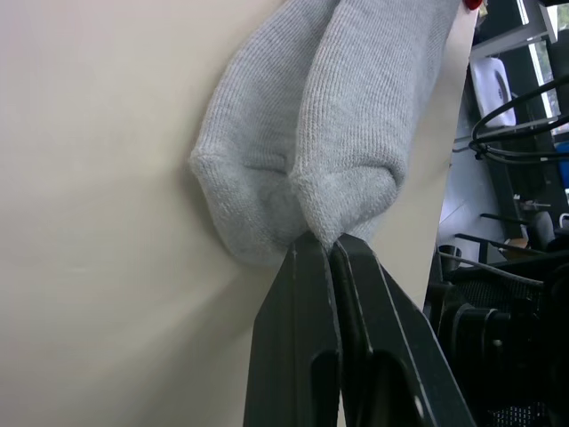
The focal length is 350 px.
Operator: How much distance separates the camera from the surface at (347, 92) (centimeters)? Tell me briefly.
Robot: The estimated depth of the surface at (347, 92) from the camera is 9.7 cm.
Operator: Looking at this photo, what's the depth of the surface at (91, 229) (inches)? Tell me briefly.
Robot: From the viewpoint of this photo, the surface at (91, 229) is 3.1 in away.
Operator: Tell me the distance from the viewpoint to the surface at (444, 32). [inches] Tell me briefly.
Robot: The range from the camera to the surface at (444, 32) is 6.7 in.
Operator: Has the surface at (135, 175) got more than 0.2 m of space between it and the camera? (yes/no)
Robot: No.
